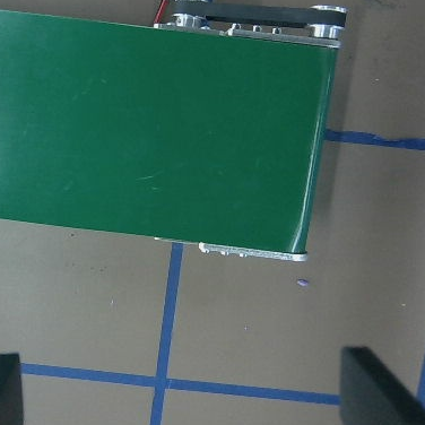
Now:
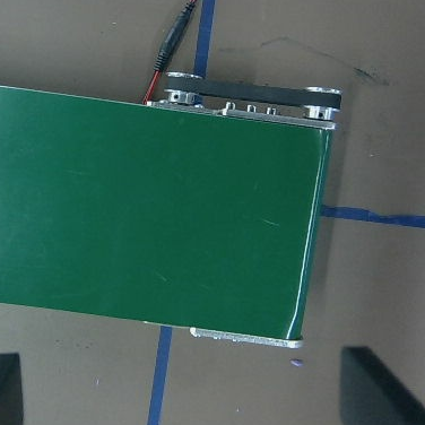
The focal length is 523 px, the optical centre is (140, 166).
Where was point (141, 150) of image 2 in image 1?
[149, 71]
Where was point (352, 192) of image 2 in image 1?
[357, 116]
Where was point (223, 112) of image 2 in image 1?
[229, 32]
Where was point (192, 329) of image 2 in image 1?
[201, 244]
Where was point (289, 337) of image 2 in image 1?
[295, 251]
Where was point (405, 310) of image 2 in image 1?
[409, 231]
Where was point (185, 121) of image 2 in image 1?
[192, 42]
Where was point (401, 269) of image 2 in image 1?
[406, 191]
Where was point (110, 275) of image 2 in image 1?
[121, 193]
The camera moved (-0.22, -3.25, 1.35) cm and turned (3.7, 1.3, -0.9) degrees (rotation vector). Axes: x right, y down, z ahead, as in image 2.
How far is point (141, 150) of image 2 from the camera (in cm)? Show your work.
In image 1: (149, 71)
Lens distortion: small
With the camera's turn undone = (149, 71) rotated by (-3.7, -1.3, 0.9) degrees = (138, 106)
Shift in y = 106 − 150 = -44 px
Pixels from centre = 106 − 166 = -60 px
Depth = (focal length × move down − pixels from centre × move ahead) ÷ shift = (523 × (-3.25) − (-60) × 1.35) ÷ (-44) = (-1699.75 − (-81)) ÷ (-44) = -1618.75 ÷ (-44) = 36.8 cm
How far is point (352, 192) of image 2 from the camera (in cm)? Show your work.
In image 1: (357, 116)
Lens distortion: small
With the camera's turn undone = (357, 116) rotated by (-3.7, -1.3, 0.9) degrees = (343, 153)
Shift in y = 153 − 192 = -39 px
Pixels from centre = 153 − 166 = -13 px
Depth = (focal length × move down − pixels from centre × move ahead) ÷ shift = (523 × (-3.25) − (-13) × 1.35) ÷ (-39) = (-1699.75 − (-17.55)) ÷ (-39) = -1682.2 ÷ (-39) = 43.1 cm
